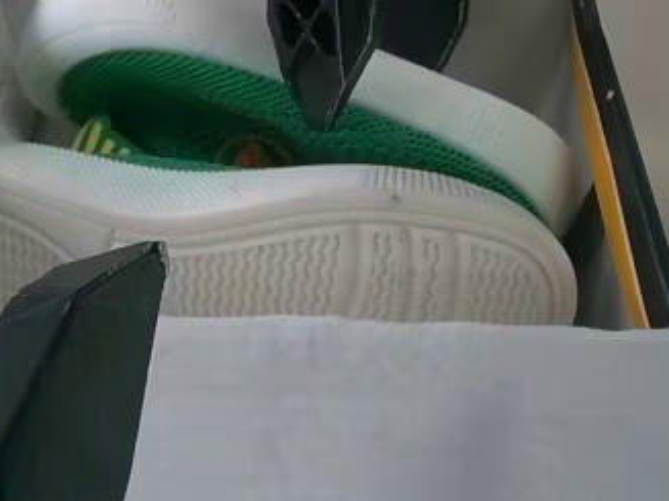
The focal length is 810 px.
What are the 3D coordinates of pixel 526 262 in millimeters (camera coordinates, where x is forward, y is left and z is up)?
(178, -43, -3)

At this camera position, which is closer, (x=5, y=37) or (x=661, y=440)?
(x=661, y=440)

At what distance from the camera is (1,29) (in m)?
0.229

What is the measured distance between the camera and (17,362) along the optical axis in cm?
7.0

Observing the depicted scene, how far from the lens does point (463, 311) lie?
0.582 feet

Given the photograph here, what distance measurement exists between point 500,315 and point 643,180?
4.5cm

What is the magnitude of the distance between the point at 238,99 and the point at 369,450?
105 millimetres

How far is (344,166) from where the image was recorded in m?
0.180

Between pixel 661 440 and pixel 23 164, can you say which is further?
pixel 23 164

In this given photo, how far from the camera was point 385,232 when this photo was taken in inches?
6.86

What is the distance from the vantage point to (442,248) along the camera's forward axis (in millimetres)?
175

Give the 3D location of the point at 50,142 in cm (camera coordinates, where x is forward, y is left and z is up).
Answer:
(24.0, 8.4, 3.2)

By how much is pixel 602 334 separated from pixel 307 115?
88 mm

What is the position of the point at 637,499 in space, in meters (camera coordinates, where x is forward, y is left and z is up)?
(0.144, -0.055, -0.046)

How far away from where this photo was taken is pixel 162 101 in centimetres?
22.0

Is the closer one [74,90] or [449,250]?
[449,250]

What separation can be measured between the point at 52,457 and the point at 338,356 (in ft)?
0.276

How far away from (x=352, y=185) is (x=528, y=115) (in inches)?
2.30

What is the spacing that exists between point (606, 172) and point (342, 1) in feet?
0.241

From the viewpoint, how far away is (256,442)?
0.148 meters

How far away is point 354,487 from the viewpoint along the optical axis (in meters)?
0.145
